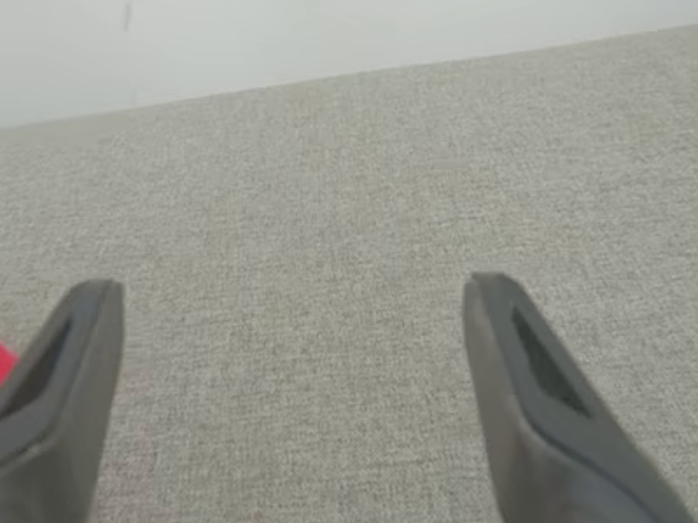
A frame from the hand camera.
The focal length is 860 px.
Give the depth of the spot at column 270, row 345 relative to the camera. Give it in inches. 9.5 inches
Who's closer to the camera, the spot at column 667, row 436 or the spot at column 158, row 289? The spot at column 667, row 436
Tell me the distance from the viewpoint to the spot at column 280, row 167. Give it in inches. 13.1 inches
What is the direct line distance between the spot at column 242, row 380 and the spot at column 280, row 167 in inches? 4.8 inches
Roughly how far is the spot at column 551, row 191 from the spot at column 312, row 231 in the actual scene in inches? 3.2 inches
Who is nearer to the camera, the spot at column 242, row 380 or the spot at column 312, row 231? The spot at column 242, row 380
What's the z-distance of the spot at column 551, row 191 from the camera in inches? 11.5 inches
